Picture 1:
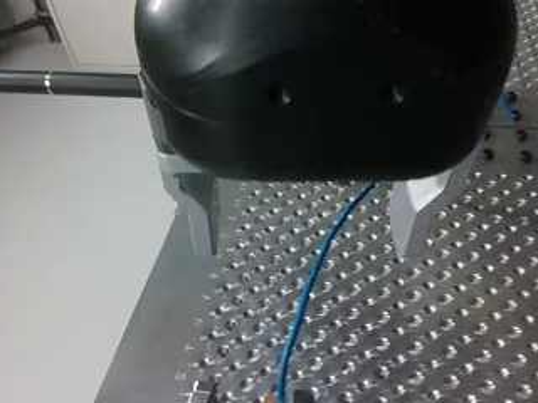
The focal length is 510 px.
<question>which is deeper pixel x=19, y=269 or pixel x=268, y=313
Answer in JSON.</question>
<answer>{"result": "pixel x=19, y=269"}</answer>
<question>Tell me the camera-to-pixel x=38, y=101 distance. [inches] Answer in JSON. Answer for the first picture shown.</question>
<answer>{"result_in": 75.1}</answer>
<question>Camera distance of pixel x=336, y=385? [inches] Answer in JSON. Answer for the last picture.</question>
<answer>{"result_in": 12.0}</answer>
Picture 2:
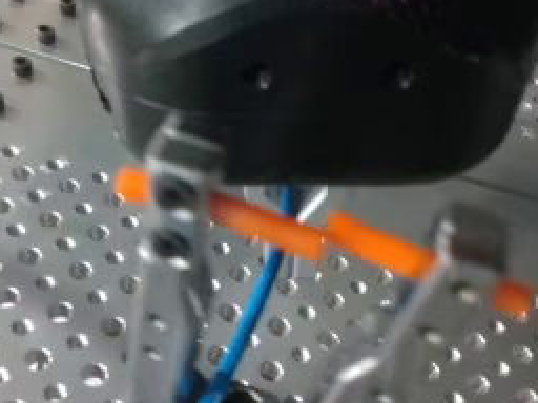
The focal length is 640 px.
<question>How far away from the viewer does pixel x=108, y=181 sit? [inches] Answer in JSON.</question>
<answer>{"result_in": 11.0}</answer>
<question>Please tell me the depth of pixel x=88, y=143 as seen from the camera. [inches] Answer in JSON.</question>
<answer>{"result_in": 11.5}</answer>
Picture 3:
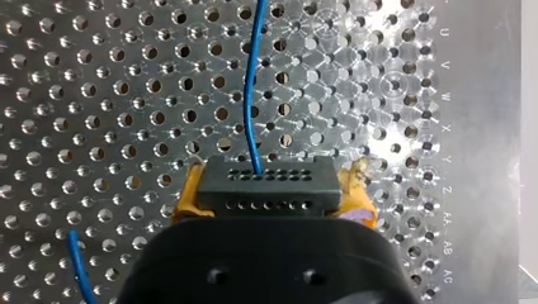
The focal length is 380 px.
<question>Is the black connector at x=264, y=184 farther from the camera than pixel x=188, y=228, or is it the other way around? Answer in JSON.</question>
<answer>{"result": "black connector at x=264, y=184"}</answer>
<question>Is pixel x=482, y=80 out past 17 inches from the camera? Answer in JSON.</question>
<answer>{"result": false}</answer>
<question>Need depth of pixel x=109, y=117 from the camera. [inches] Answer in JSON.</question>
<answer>{"result_in": 9.4}</answer>
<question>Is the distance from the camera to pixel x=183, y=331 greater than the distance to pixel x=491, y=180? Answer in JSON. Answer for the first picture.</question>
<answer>{"result": false}</answer>
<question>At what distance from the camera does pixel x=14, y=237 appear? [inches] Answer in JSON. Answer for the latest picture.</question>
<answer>{"result_in": 9.8}</answer>
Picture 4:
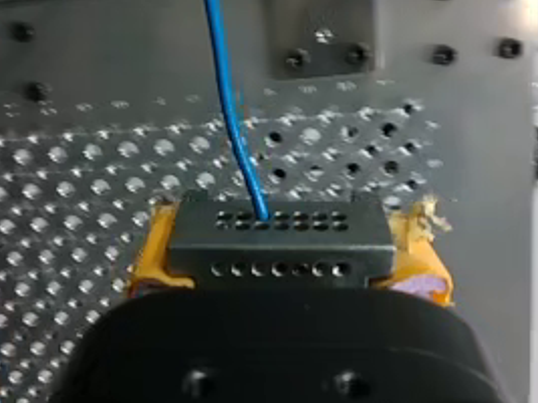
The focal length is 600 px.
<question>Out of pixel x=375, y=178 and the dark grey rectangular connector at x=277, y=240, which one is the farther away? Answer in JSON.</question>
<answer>{"result": "pixel x=375, y=178"}</answer>
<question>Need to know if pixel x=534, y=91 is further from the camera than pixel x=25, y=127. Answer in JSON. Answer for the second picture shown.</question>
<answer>{"result": true}</answer>
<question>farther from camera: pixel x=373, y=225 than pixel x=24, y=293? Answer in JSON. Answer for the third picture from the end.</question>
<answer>{"result": true}</answer>
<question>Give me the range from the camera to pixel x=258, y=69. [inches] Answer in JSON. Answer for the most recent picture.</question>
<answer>{"result_in": 12.1}</answer>
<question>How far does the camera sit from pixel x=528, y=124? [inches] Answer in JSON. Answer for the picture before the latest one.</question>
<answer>{"result_in": 9.9}</answer>
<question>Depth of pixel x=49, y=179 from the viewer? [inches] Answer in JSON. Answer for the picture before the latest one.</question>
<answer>{"result_in": 9.6}</answer>
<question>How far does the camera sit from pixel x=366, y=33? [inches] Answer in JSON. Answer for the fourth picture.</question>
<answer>{"result_in": 11.5}</answer>
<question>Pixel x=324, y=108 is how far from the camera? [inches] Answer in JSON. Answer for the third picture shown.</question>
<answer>{"result_in": 9.5}</answer>
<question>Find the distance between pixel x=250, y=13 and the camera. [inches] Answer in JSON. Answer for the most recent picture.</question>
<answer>{"result_in": 11.7}</answer>
